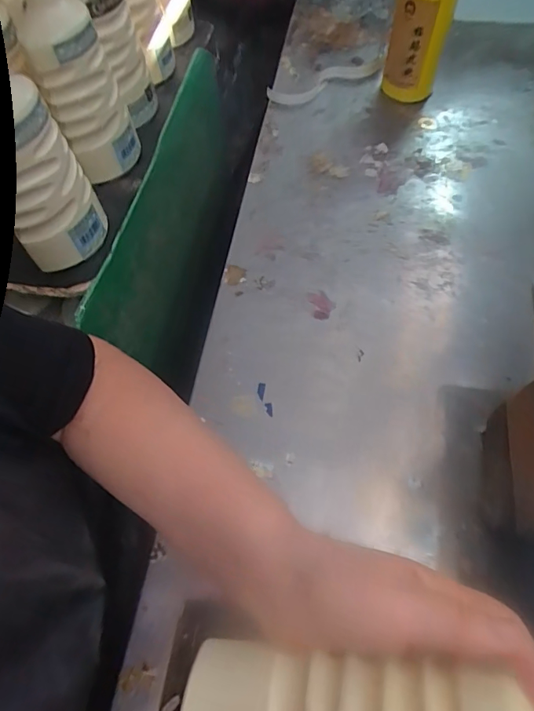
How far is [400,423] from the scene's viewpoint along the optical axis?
0.45 metres

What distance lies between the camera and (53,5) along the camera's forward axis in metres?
0.44

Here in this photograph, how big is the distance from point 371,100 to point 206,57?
26.5 cm

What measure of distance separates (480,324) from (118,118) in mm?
487

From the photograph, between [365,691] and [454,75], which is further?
[454,75]

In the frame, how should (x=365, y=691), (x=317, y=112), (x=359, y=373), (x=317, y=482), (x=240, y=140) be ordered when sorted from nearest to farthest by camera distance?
(x=365, y=691) < (x=317, y=482) < (x=359, y=373) < (x=317, y=112) < (x=240, y=140)

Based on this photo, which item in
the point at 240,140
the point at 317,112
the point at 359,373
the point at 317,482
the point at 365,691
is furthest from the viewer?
the point at 240,140

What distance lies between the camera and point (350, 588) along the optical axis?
0.22m

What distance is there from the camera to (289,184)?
618mm

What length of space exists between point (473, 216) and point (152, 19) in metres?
0.49

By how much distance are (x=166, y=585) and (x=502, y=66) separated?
868 mm

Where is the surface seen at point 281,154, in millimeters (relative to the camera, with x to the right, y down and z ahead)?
(20, -276, 636)

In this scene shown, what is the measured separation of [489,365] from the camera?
48.6 centimetres

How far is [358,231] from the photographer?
22.72 inches

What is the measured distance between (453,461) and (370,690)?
257mm

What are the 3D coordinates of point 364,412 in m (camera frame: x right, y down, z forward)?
(0.098, 0.057, 0.460)

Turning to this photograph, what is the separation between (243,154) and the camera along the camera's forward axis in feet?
4.84

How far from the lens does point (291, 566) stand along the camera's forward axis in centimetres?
23.9

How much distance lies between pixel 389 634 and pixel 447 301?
0.40 metres

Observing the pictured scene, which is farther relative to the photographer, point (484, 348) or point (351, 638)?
point (484, 348)

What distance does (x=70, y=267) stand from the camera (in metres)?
0.53

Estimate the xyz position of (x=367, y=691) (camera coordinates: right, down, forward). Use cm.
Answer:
(4.8, 16.2, 22.0)

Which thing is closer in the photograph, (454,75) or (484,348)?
(484,348)
